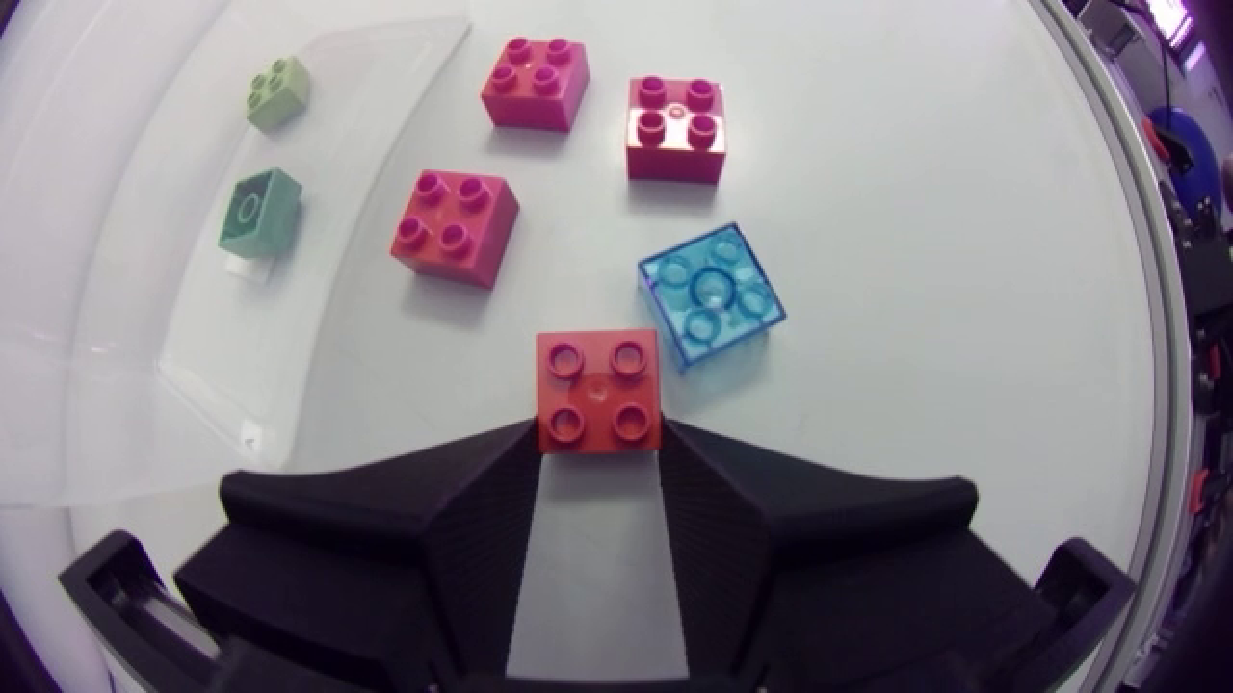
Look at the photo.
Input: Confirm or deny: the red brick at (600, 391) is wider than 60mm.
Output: No.
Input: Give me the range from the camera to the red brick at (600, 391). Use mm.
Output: 106mm.
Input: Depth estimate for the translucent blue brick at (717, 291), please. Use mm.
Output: 115mm.
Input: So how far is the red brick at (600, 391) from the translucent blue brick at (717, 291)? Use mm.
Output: 41mm.
